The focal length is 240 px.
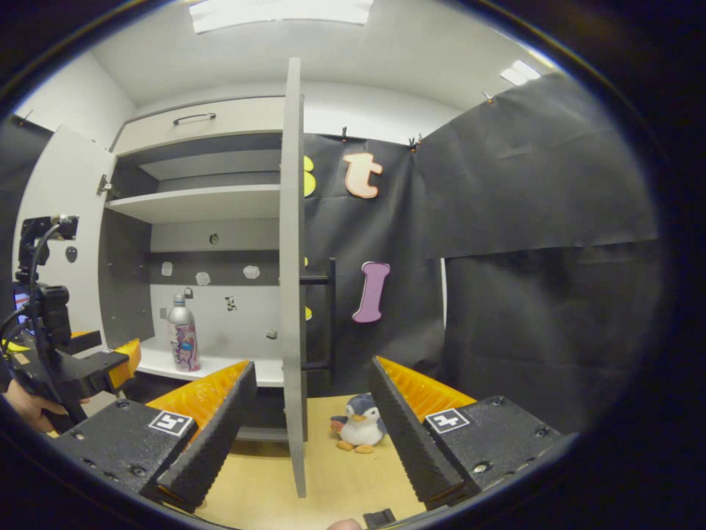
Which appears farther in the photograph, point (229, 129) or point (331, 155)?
point (331, 155)

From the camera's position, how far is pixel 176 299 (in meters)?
0.391

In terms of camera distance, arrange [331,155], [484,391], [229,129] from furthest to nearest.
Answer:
[331,155], [484,391], [229,129]

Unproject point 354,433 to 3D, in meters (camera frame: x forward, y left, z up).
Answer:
(0.514, -0.037, -0.547)

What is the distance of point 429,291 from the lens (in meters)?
1.025

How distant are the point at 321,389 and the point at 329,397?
0.083 m

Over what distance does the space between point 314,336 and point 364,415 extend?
0.462 m

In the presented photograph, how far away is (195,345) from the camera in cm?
39.7

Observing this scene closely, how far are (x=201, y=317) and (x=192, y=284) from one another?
11.8cm

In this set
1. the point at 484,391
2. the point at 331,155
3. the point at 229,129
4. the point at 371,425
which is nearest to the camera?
the point at 229,129

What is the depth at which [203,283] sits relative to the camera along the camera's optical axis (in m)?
0.578

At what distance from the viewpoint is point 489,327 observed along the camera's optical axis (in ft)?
2.489

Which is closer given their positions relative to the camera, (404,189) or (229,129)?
(229,129)

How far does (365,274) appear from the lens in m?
0.954

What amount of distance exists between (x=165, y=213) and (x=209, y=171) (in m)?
0.209

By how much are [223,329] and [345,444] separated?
1.823 ft

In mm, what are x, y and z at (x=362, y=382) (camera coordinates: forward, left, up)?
(970, -71, -614)

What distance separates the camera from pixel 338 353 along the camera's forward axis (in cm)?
94.1

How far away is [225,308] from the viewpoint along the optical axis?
0.595 metres

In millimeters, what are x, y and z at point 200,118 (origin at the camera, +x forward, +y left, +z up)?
(355, 327, 399)

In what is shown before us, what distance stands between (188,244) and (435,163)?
104.5 centimetres

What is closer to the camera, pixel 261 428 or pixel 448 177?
pixel 261 428

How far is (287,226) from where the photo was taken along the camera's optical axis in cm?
17.7
